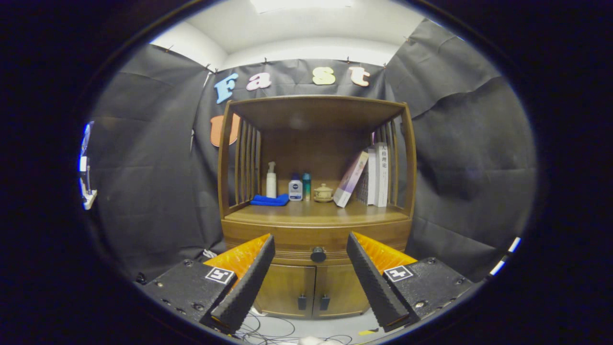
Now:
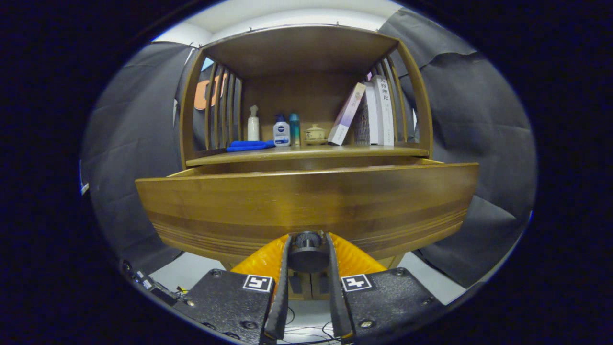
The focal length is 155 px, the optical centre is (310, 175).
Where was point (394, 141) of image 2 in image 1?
[387, 202]
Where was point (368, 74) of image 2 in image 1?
[373, 132]
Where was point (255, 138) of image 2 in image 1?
[273, 193]
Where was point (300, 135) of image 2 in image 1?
[311, 192]
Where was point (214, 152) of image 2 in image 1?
[241, 206]
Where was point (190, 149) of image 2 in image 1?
[226, 207]
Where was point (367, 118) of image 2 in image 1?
[367, 183]
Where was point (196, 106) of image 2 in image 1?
[213, 142]
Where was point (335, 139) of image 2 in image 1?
[340, 202]
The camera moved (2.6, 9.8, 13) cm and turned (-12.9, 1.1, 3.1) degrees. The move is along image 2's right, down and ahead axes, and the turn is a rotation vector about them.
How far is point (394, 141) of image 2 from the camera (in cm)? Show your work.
In image 1: (387, 202)
Lens distortion: too large to triangulate
Estimated depth ~ 40.0 cm
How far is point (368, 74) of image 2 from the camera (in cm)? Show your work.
In image 1: (373, 132)
Lens distortion: too large to triangulate
Estimated depth ~ 46.9 cm
